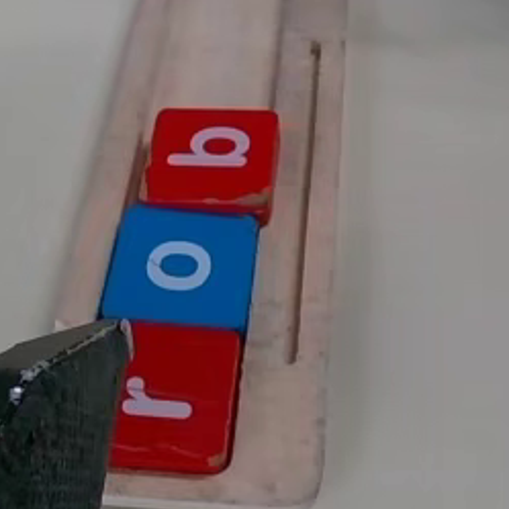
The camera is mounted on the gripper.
- the blue tile aperture needed: 30 millimeters
- the wooden tray depth from viewpoint: 223 millimeters
- the blue tile camera range: 178 millimeters
